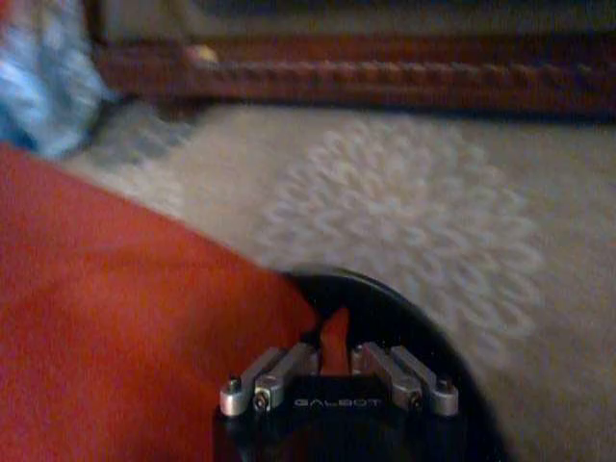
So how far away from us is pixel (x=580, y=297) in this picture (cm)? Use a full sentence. Pixel (x=580, y=297) has a depth from the camera of 42 centimetres.
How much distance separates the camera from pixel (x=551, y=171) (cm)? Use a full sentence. Pixel (x=551, y=171) has a depth from the camera of 52 centimetres.
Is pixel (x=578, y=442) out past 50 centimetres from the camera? No
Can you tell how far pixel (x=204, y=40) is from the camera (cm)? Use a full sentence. Relative to the camera, pixel (x=204, y=40) sits at a depth of 61 centimetres.
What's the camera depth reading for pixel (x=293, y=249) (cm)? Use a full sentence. Relative to the camera, pixel (x=293, y=249) sits at a depth of 54 centimetres.
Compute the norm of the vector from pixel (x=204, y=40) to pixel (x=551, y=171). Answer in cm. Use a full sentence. Pixel (x=204, y=40) and pixel (x=551, y=171) are 65 centimetres apart.
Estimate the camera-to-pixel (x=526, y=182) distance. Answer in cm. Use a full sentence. From the lens, pixel (x=526, y=182) is about 52 centimetres away.
